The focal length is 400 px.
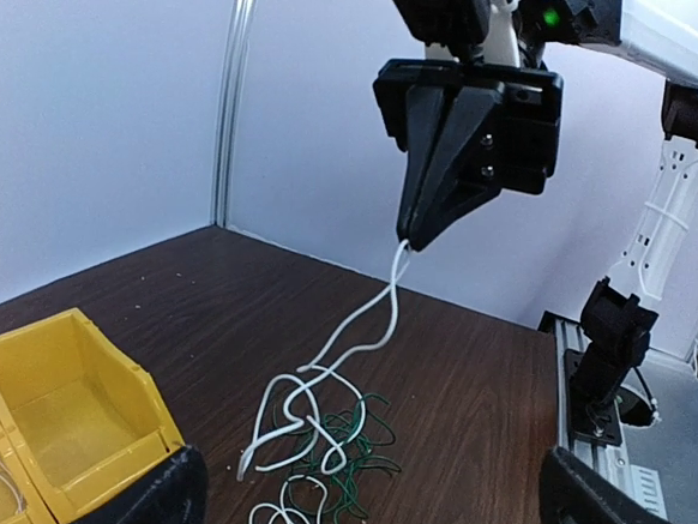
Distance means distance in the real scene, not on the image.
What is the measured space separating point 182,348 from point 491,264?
1.667ft

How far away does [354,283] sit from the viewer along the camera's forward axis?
67.0 centimetres

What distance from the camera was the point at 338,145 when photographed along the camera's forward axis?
728 mm

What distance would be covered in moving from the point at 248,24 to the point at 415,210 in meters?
0.77

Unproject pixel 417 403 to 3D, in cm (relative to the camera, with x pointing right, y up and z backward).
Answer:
(7.3, -15.3, -41.3)

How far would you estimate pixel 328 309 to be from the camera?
0.58m

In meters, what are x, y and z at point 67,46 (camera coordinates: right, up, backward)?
(-0.416, 0.315, -0.438)

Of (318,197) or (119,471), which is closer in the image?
(119,471)

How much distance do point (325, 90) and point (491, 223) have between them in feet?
1.26

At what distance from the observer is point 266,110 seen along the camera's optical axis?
769mm

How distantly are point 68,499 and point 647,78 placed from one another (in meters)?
0.84

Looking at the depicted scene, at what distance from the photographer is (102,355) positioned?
30.2 cm

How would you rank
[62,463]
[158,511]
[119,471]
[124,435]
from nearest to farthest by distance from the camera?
[158,511] → [119,471] → [62,463] → [124,435]

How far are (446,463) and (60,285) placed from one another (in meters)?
0.57

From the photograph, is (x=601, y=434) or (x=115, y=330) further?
(x=115, y=330)

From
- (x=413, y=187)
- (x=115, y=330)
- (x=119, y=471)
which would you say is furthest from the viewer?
(x=115, y=330)

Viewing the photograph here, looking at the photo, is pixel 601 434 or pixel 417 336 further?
pixel 417 336

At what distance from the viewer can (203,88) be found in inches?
28.51

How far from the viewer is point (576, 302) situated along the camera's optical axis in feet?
2.05

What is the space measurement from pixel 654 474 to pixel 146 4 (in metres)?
0.97

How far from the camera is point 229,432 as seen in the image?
33.6cm

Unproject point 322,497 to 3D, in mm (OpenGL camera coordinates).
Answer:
(-24, -189, -288)

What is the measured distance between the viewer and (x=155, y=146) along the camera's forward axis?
66.7 cm
